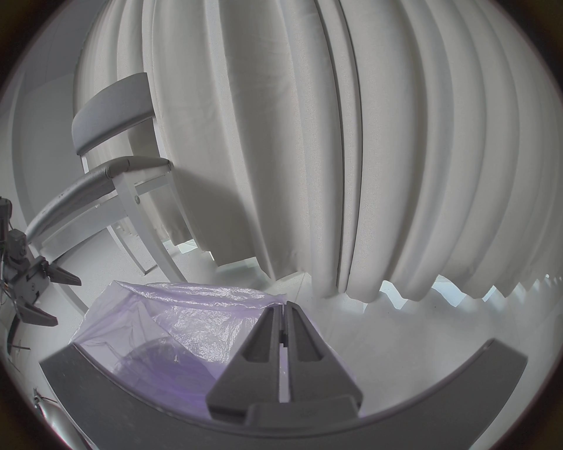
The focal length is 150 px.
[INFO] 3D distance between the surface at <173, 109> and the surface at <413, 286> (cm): 73.9
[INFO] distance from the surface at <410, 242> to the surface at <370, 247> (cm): 12.2
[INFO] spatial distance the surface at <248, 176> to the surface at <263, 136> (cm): 8.4
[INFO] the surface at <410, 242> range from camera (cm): 27.1
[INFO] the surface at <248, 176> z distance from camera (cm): 29.1
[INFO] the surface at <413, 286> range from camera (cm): 27.8
